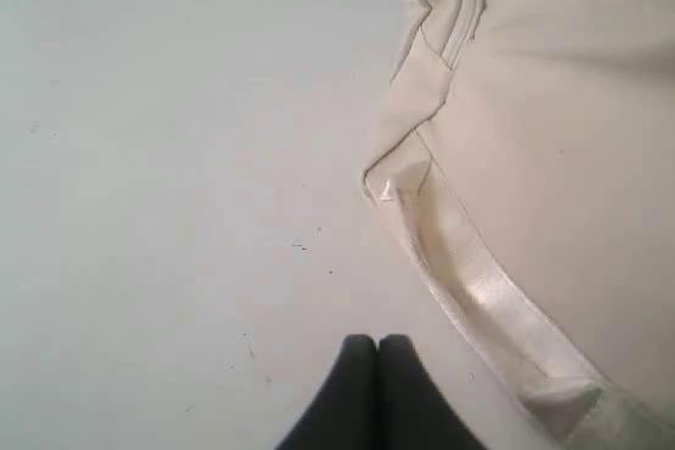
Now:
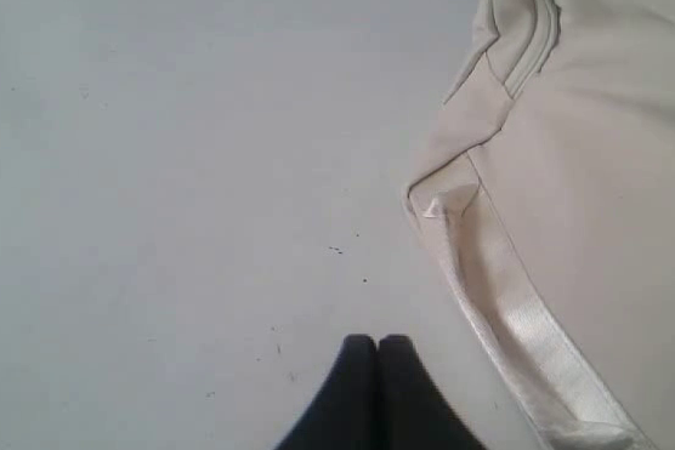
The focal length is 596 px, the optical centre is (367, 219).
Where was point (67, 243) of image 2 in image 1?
[27, 279]
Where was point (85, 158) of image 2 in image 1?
[36, 190]
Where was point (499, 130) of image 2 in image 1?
[443, 103]
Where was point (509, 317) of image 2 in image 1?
[472, 287]
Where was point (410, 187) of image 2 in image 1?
[366, 172]
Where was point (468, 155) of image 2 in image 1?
[417, 132]
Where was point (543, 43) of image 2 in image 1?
[471, 9]
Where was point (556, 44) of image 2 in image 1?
[484, 8]
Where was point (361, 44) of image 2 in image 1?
[302, 36]
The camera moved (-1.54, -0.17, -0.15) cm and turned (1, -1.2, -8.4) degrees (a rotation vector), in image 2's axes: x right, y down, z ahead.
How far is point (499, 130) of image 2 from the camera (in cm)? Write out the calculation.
Same point in image 1: (443, 103)
Lens distortion: small
Corrected for the turn = (443, 103) rotated by (-1, 1.2, 8.4) degrees = (471, 127)
Shift in x = 471 - 499 = -28 px
Pixels from centre = 471 - 367 = 104 px
Depth = (focal length · move right - pixels from centre · move ahead) / shift = (596 · (-1.54) - 104 · (-0.15)) / (-28) = (-917.84 - (-15.6)) / (-28) = -902.24 / (-28) = 32.2 cm
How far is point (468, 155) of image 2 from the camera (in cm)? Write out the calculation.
Same point in image 1: (417, 132)
Lens distortion: small
Corrected for the turn = (417, 132) rotated by (-1, 1.2, 8.4) degrees = (441, 152)
Shift in x = 441 - 468 = -27 px
Pixels from centre = 441 - 367 = 74 px
Depth = (focal length · move right - pixels from centre · move ahead) / shift = (596 · (-1.54) - 74 · (-0.15)) / (-27) = (-917.84 - (-11.1)) / (-27) = -906.74 / (-27) = 33.6 cm
